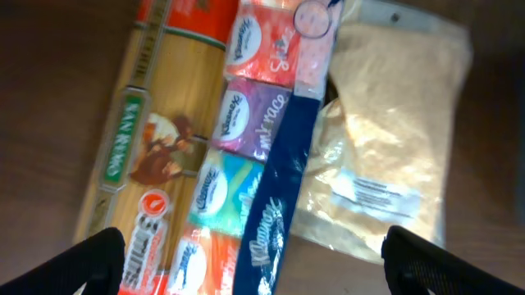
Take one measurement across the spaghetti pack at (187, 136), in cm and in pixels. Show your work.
Actual size ≈ 15.4 cm
Edge pixels: (109, 117), (305, 166)
Size in pixels = sqrt((305 - 109)^2 + (166 - 117)^2) = 202 px
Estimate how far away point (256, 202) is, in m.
0.176
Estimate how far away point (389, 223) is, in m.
0.227
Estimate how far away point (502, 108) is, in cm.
25.3
